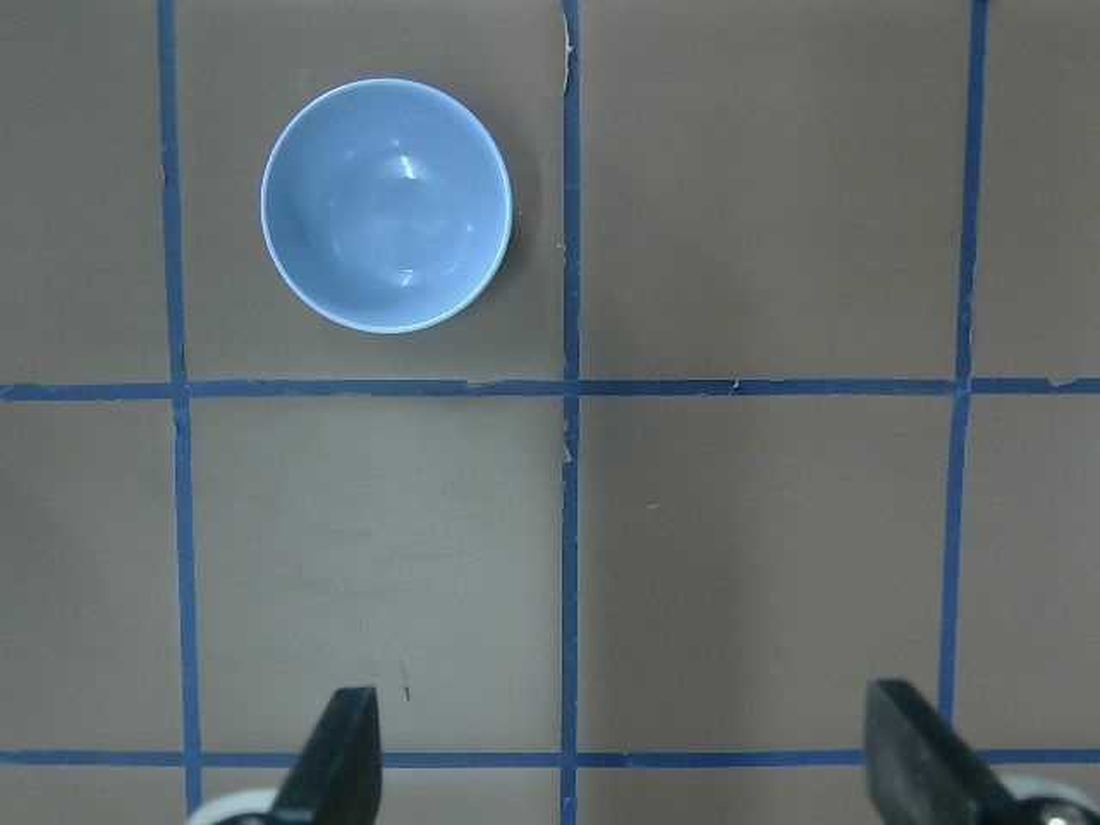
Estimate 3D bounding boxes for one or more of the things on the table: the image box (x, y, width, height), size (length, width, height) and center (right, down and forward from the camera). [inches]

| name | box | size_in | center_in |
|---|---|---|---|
| light blue bowl | [261, 79, 251, 254] | [5.2, 5.1, 2.1] | [-3.5, -4.4, 18.0] |

